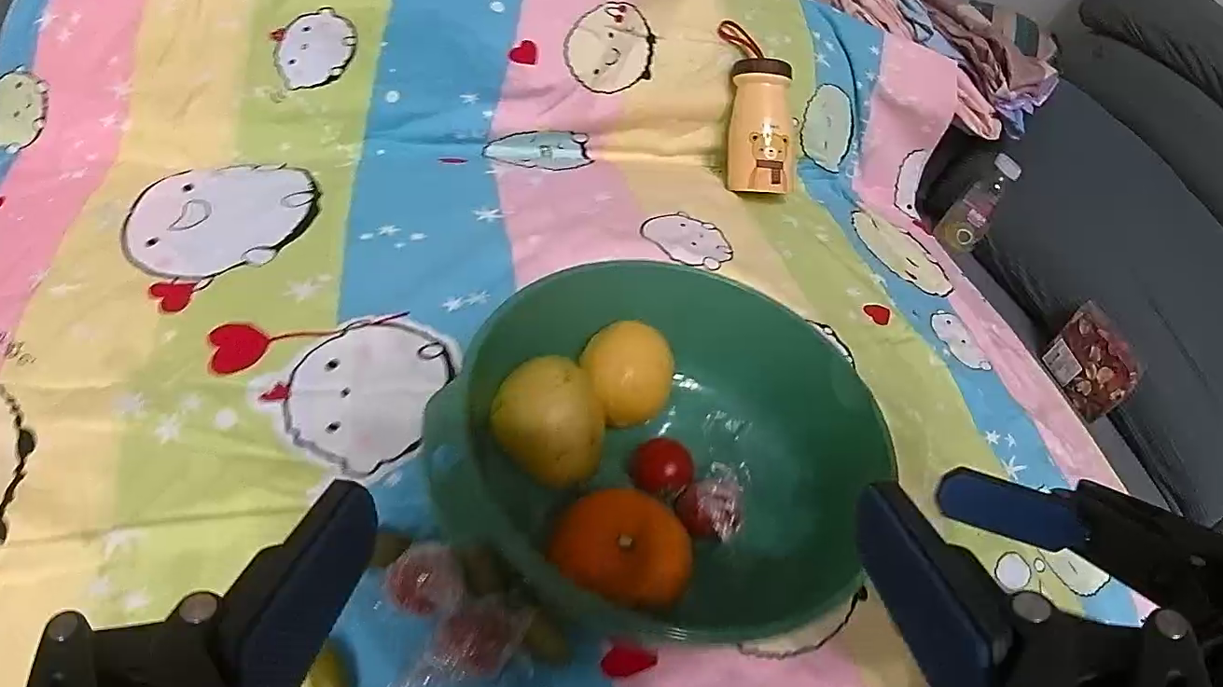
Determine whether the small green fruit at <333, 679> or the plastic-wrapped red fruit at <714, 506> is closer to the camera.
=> The small green fruit.
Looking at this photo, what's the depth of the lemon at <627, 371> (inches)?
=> Approximately 11.7 inches.
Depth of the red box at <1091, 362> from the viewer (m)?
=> Approximately 0.516 meters.
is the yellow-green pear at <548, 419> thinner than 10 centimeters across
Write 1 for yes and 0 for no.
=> 1
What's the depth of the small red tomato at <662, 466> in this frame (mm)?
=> Approximately 282 millimeters.
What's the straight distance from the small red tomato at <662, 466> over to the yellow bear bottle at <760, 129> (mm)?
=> Approximately 379 millimeters.
